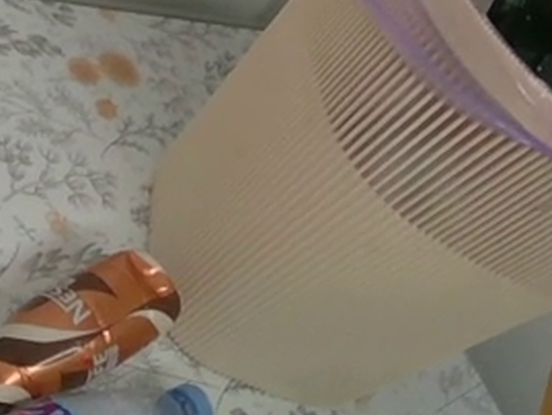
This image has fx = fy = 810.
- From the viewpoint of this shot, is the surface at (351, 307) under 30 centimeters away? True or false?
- false
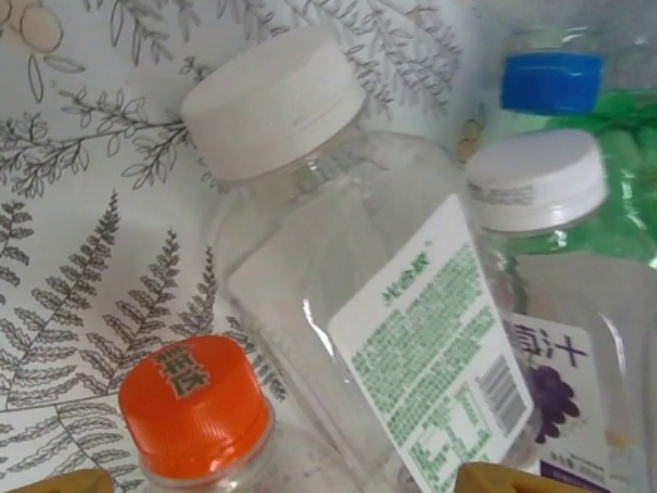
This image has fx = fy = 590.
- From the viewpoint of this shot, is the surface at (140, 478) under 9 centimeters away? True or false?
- false
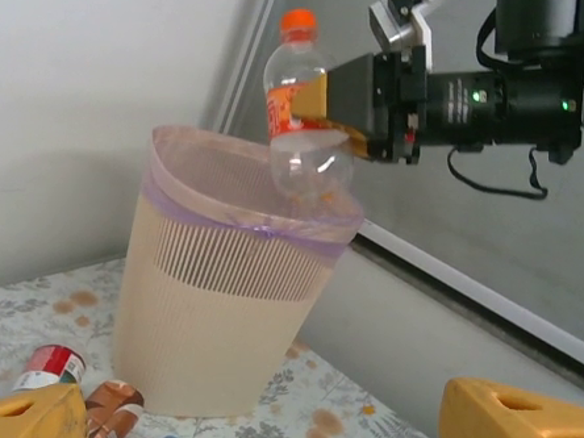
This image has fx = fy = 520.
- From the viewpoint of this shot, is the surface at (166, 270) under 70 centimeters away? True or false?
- true
